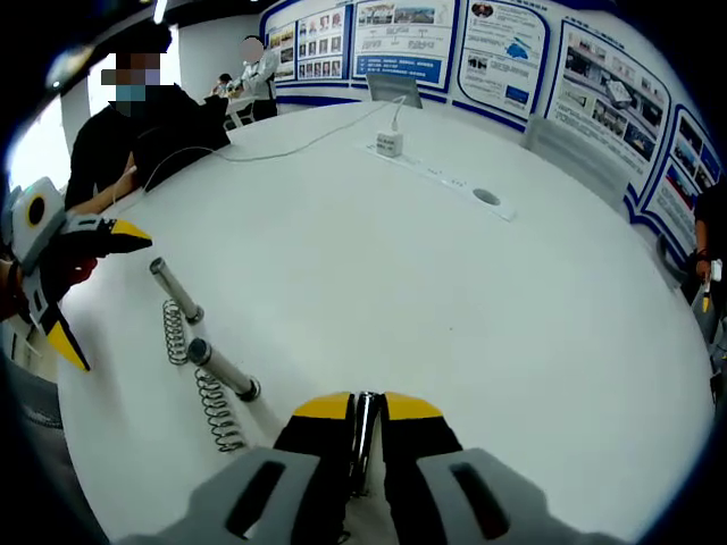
- Camera distance of the surface at (340, 127)?
- approx. 46.6 centimeters
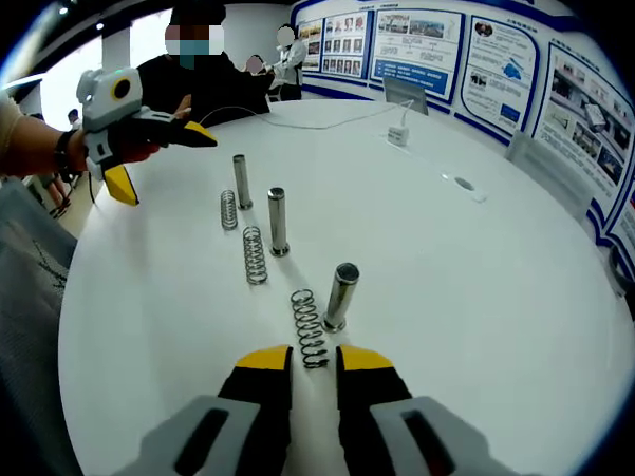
- Camera distance of the surface at (433, 230)?
- approx. 22.2 centimeters
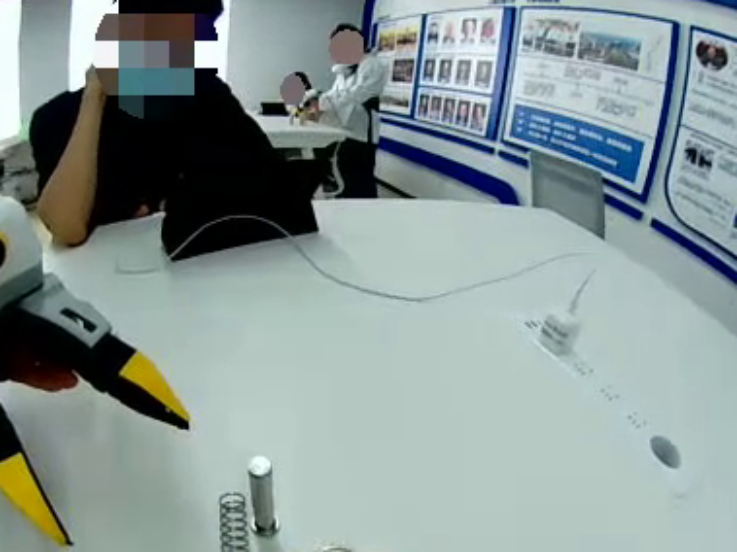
- Camera distance of the surface at (238, 506)?
- approx. 19.6 centimeters
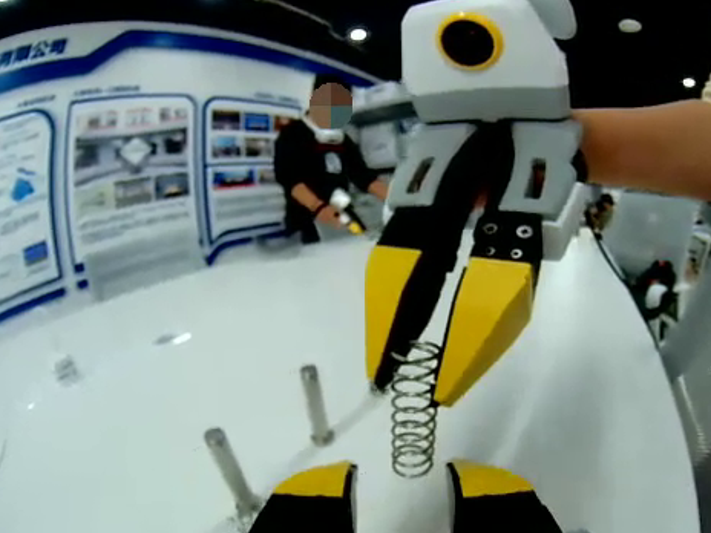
- Camera distance of the surface at (486, 259)?
- approx. 9.5 centimeters
